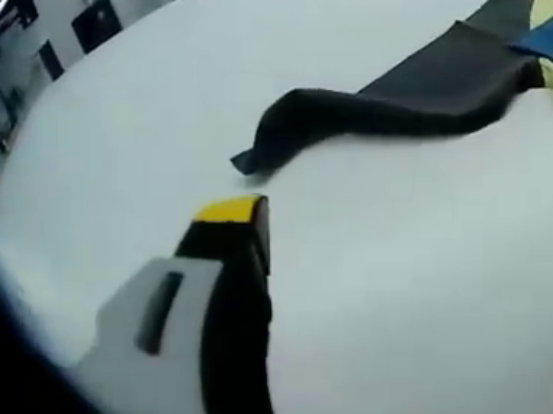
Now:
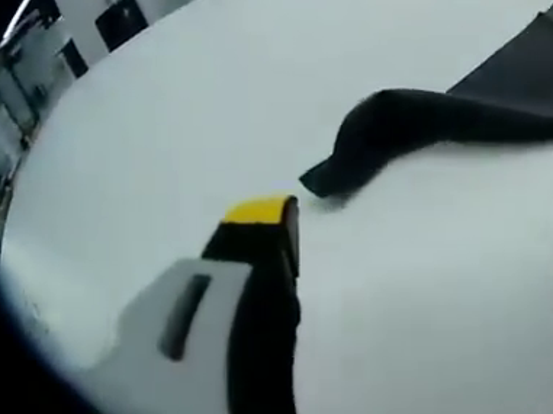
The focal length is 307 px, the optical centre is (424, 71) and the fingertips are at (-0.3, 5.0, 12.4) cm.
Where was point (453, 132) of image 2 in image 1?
[354, 128]
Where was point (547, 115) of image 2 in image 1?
[439, 113]
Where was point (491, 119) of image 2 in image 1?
[385, 116]
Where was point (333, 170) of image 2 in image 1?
[254, 158]
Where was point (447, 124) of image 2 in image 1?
[348, 120]
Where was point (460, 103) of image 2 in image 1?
[359, 103]
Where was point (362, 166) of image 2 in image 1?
[277, 155]
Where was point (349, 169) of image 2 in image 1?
[267, 158]
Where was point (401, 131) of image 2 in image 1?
[308, 126]
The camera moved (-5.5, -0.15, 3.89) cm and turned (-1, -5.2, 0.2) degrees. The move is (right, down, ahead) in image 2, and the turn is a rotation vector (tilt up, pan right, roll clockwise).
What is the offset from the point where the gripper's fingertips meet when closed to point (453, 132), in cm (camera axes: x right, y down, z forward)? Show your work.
Same point in image 1: (354, 128)
Lens distortion: small
With the camera's turn undone = (354, 128) rotated by (1, 5.2, -0.2) degrees = (383, 122)
Disparity in x = 383 - 453 = -70 px
Pixels from centre = 383 - 424 = -41 px
Depth = (focal length * move right - pixels from centre * move ahead) / disparity = (307 * (-5.5) - (-41) * 3.89) / (-70) = (-1688.5 - (-159.49)) / (-70) = -1529.01 / (-70) = 21.8 cm
Right of the camera = (x - centre x) * depth / focal length = (453 - 424) * 21.8 / 307 = 2.1 cm
Down from the camera = (y - centre y) * depth / focal length = (132 - 71) * 21.8 / 307 = 4.3 cm
Offset = (right, down, depth) - fingertips = (2.1, 4.3, 21.8) - (-0.3, 5.0, 12.4) = (2.4, -0.7, 9.4) cm
Is that point where the fingertips would close? no
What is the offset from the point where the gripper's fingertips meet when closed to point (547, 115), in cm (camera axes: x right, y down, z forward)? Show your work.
Same point in image 1: (439, 113)
Lens distortion: too large to triangulate
Estimated depth ≈ 20.1 cm
Right of the camera ≈ 8.7 cm
Down from the camera ≈ 3.1 cm
Offset = (right, down, depth) - fingertips = (8.7, 3.1, 20.1) - (-0.3, 5.0, 12.4) = (9.0, -1.9, 7.7) cm
Is that point where the fingertips would close? no
